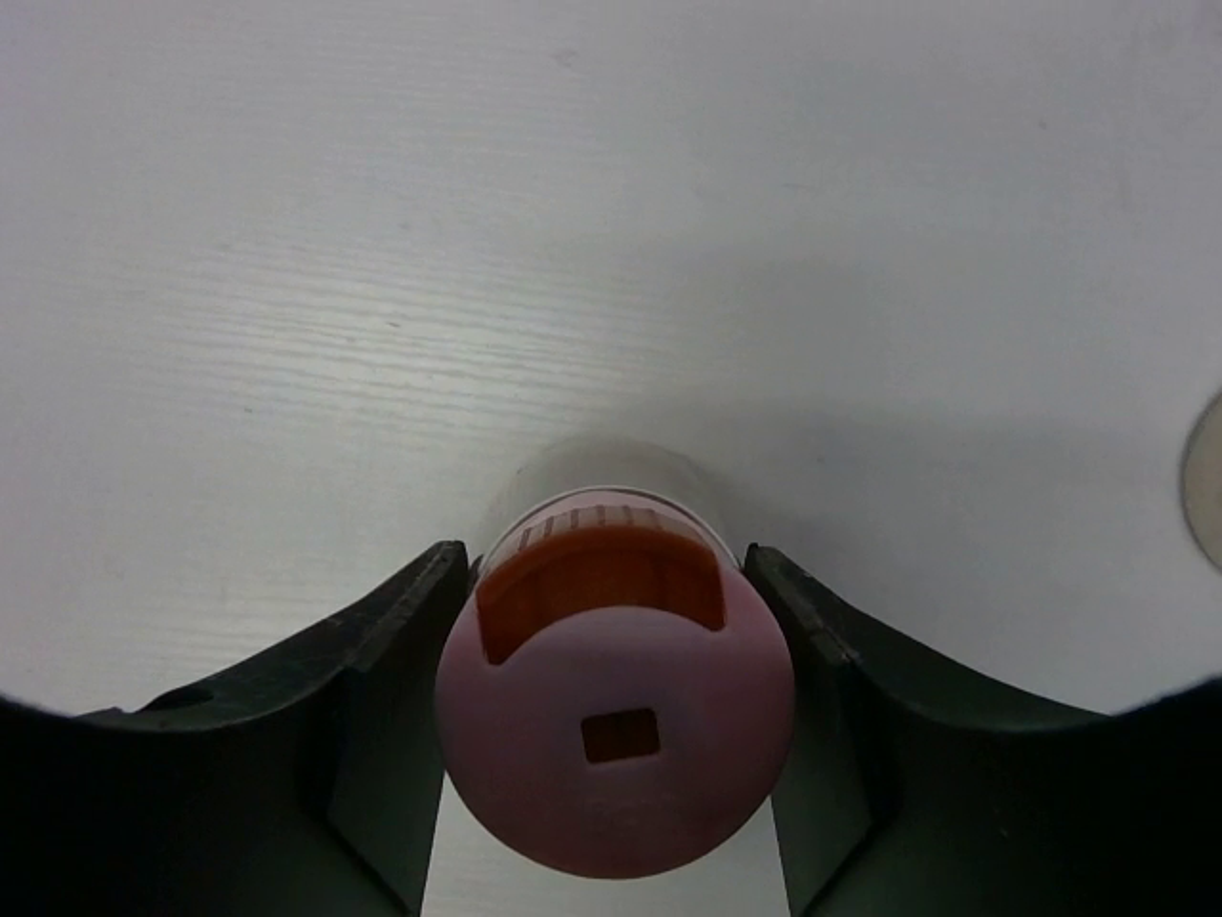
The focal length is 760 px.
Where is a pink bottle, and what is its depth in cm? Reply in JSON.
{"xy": [617, 673], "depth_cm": 9.2}
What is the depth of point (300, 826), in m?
0.068
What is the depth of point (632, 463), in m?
0.198
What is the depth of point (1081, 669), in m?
0.204
